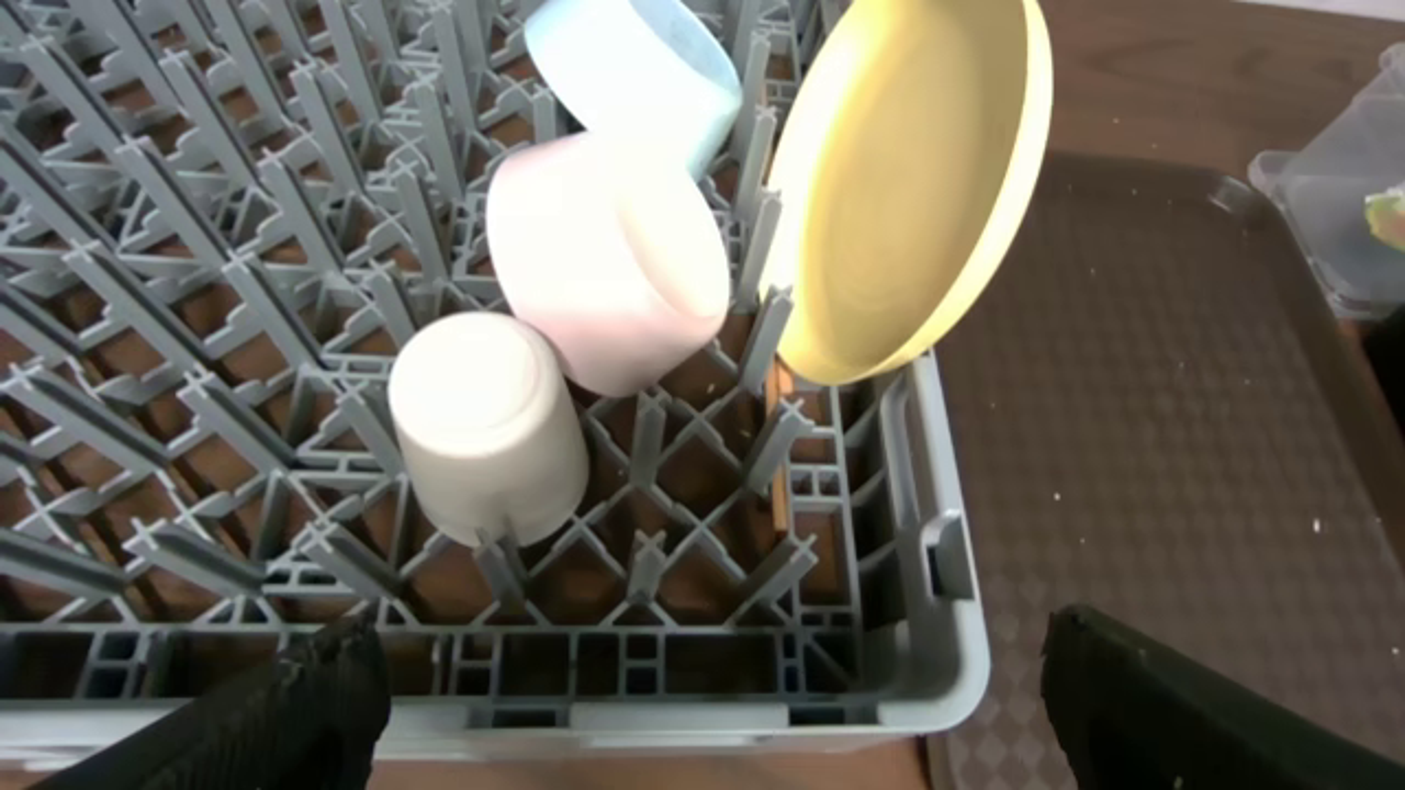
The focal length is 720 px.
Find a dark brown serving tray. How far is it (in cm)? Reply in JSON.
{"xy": [1182, 457], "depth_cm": 39.3}
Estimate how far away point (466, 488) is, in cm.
25.6
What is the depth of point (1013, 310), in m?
0.424
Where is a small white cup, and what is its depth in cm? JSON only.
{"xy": [479, 398], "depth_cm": 24.5}
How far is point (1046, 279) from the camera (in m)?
0.438
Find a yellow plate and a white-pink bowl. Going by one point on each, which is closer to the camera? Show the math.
Yellow plate: at (909, 152), depth ≈ 31.4 cm
White-pink bowl: at (607, 249), depth ≈ 26.8 cm
Comparison: 26.8 < 31.4
Answer: white-pink bowl
